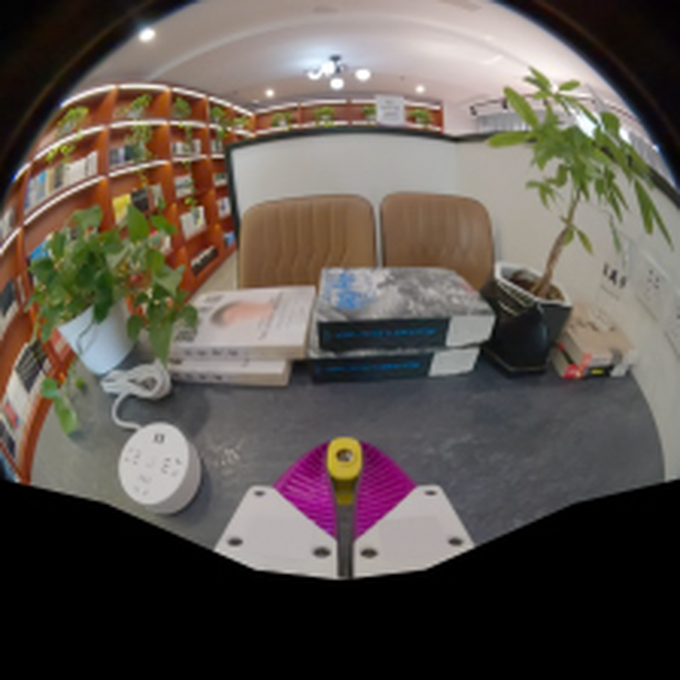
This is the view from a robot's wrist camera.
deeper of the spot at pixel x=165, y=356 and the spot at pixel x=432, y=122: The spot at pixel x=432, y=122
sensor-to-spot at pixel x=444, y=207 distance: 77.2 cm
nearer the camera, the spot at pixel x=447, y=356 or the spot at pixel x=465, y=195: The spot at pixel x=447, y=356
